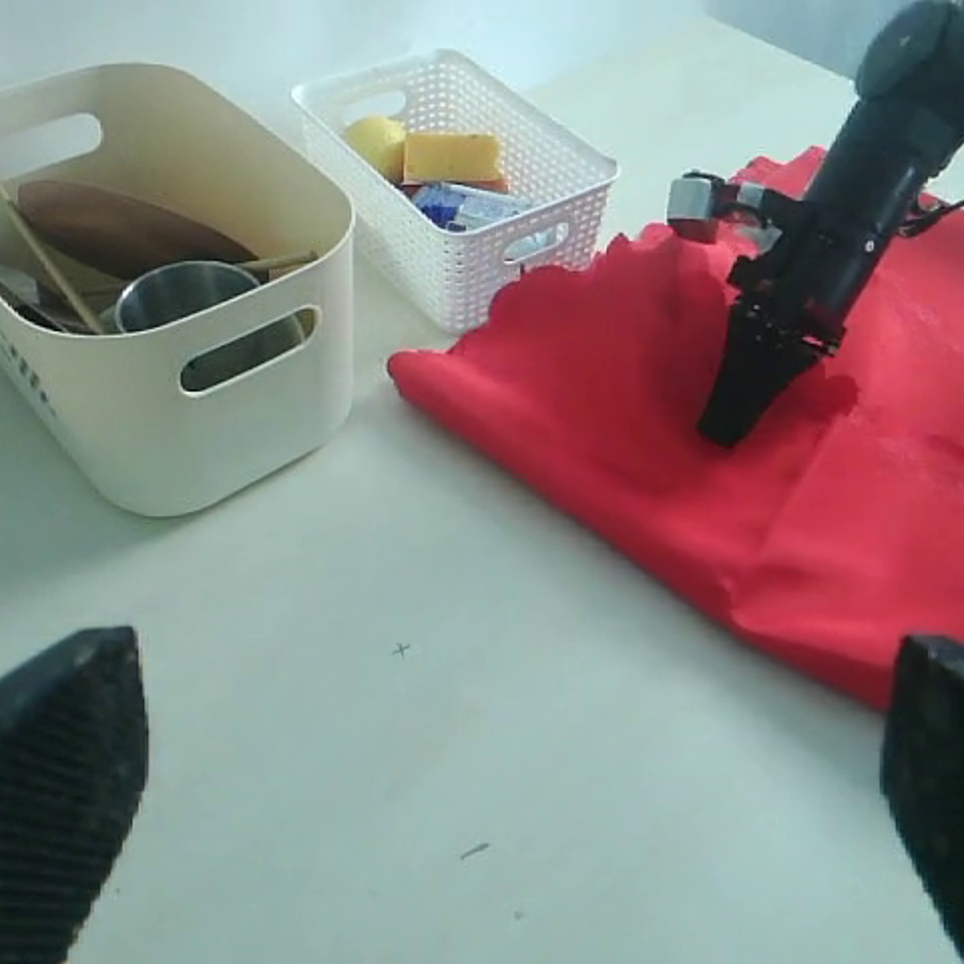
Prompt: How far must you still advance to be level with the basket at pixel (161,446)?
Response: 361 millimeters

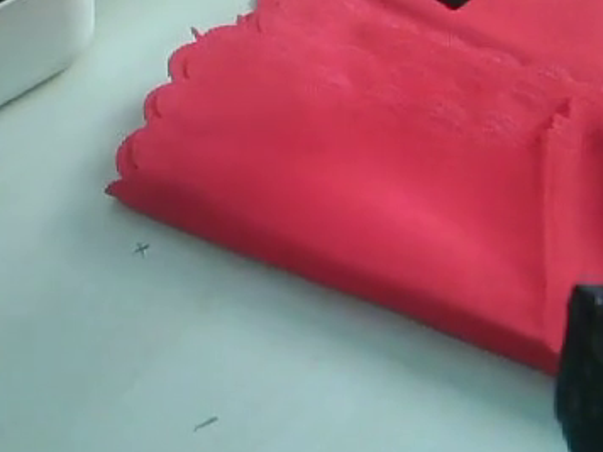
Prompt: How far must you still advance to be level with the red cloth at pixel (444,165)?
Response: 382 millimeters

